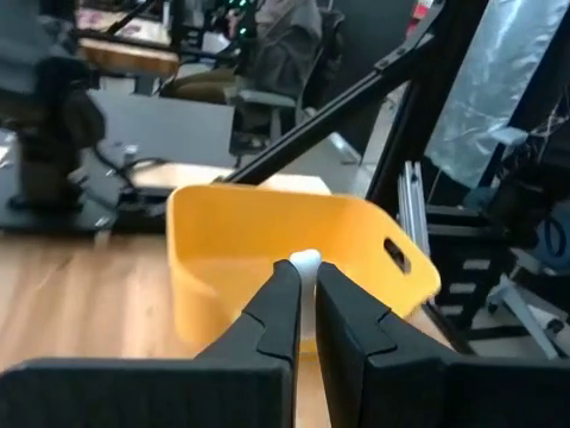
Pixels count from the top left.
(1) What is the true 3D distance from the yellow bin at <247, 239> to the spot at pixel <368, 197>?
Solution: approximately 16.7 cm
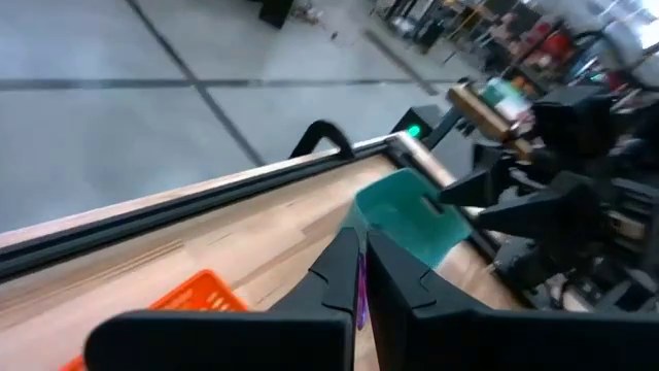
(2) What is the true 3D distance from the spot at pixel <238, 64> to the black frame rail at <259, 179>?
Solution: approximately 231.2 cm
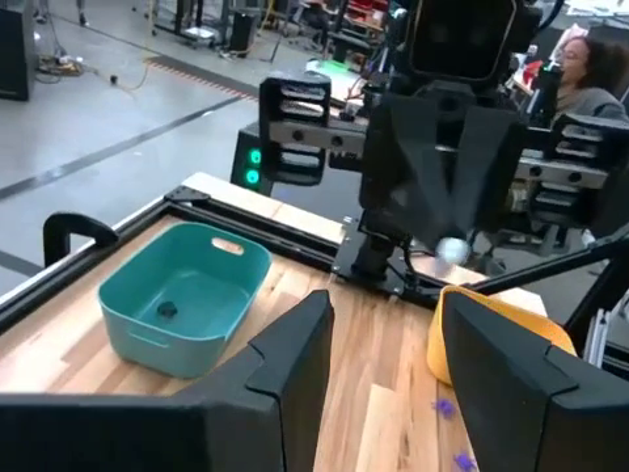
(3) What is the true 3D distance from the spot at pixel <60, 64> to the green bin at <181, 303>?
Solution: approximately 413.6 cm
